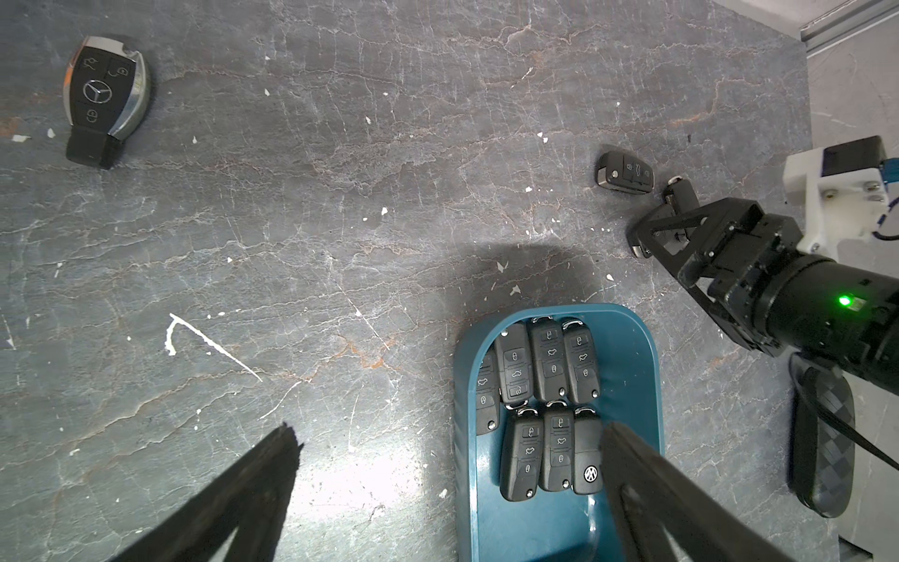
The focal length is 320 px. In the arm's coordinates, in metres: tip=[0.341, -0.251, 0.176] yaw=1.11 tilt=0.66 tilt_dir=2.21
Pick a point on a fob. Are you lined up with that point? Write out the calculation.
Fob: pixel (107, 77)
Going straight down, the gripper lands at: (379, 361)
Offset right in the picture ~ -0.169 m
Offset up in the picture ~ 0.170 m
Picture right, in the arm's axes = (cos(yaw), sin(yaw)) = (cos(1.11), sin(1.11)) = (0.445, 0.896)
Picture up, in the arm's axes = (-sin(yaw), cos(yaw)) = (-0.896, 0.445)
Move = offset right * picture right + offset up * picture up = -0.169 * (0.445, 0.896) + 0.170 * (-0.896, 0.445) = (-0.228, -0.076) m
Goal = tip + move = (0.341, -0.251) + (-0.228, -0.076) = (0.113, -0.327) m
Distance to move = sqrt((-0.228)**2 + (-0.076)**2) = 0.240 m
Lined up (within 0.02 m)? 0.240 >= 0.02, so no
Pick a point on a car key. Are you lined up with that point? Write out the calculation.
Car key: pixel (557, 414)
Going straight down, the gripper lands at: (379, 361)
Offset right in the picture ~ 0.151 m
Offset up in the picture ~ -0.048 m
Picture right, in the arm's axes = (cos(yaw), sin(yaw)) = (cos(1.11), sin(1.11)) = (0.445, 0.896)
Picture up, in the arm's axes = (-sin(yaw), cos(yaw)) = (-0.896, 0.445)
Move = offset right * picture right + offset up * picture up = 0.151 * (0.445, 0.896) + (-0.048) * (-0.896, 0.445) = (0.110, 0.114) m
Goal = tip + move = (0.341, -0.251) + (0.110, 0.114) = (0.451, -0.137) m
Distance to move = sqrt(0.110**2 + 0.114**2) = 0.158 m
Lined up (within 0.02 m)? 0.158 >= 0.02, so no
